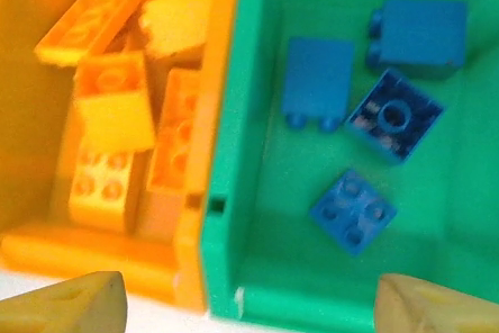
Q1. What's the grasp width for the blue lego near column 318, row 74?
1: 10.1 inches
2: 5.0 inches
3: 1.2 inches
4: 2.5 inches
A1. 3

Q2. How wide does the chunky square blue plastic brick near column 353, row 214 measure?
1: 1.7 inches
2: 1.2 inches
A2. 2

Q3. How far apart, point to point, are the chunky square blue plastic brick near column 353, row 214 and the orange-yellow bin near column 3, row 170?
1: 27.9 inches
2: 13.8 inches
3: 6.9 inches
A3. 3

